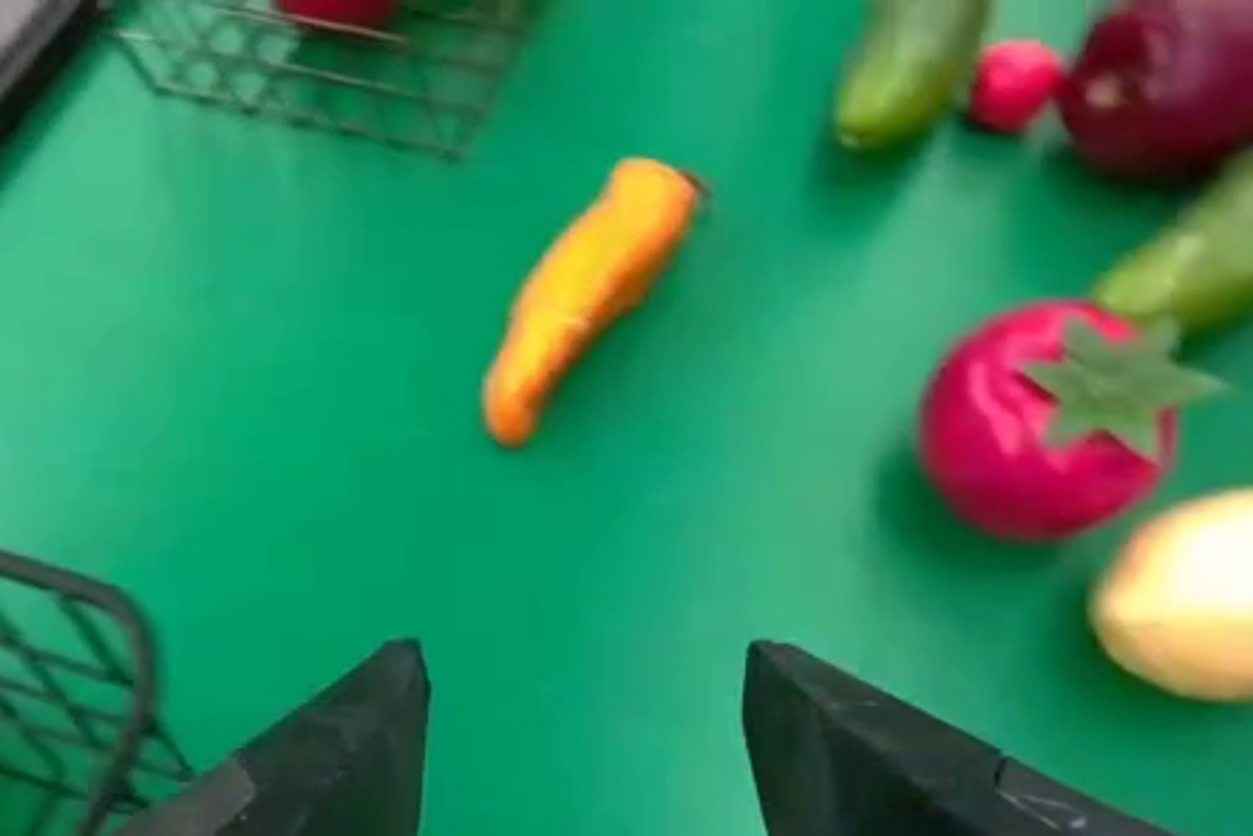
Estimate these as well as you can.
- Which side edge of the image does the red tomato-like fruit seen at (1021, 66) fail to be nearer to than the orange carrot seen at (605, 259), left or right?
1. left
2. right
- 1.
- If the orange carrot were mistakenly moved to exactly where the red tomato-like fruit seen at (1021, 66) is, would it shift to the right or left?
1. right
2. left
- 1.
